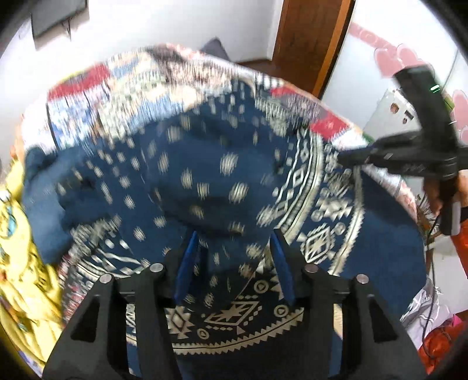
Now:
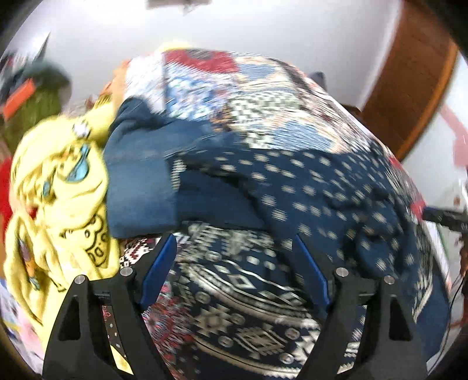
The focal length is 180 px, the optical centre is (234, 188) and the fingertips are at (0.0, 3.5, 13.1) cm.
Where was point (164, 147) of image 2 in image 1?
[57, 178]
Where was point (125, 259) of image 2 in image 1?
[59, 279]
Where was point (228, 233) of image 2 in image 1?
[92, 226]
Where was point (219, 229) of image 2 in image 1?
[86, 226]
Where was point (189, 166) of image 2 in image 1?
[64, 187]
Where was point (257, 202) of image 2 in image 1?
[99, 193]
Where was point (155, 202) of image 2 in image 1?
[56, 225]
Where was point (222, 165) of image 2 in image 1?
[77, 176]
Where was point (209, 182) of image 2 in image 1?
[76, 192]
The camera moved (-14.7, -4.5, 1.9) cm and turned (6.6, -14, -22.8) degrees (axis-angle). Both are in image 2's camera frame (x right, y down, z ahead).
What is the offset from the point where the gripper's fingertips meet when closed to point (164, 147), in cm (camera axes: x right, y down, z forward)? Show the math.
Match in image 1: (57, 178)
Lens distortion: too large to triangulate
Depth by eye ≈ 31.7 cm
Right of the camera ≈ -13.2 cm
Down from the camera ≈ -7.9 cm
From the fingertips = (right, down, depth) - fingertips = (-13.2, -7.9, 31.7) - (0.0, 3.5, 13.1) = (-13.2, -11.4, 18.6) cm
If I closed now, would that point be between the fingertips? no
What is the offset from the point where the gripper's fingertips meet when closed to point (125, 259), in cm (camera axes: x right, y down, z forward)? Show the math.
Match in image 1: (59, 279)
Lens distortion: too large to triangulate
Depth by eye ≈ 21.7 cm
Right of the camera ≈ -16.3 cm
Down from the camera ≈ 10.6 cm
From the fingertips = (right, down, depth) - fingertips = (-16.3, 10.6, 21.7) - (0.0, 3.5, 13.1) = (-16.3, 7.1, 8.6) cm
If I closed now, would that point be between the fingertips? no
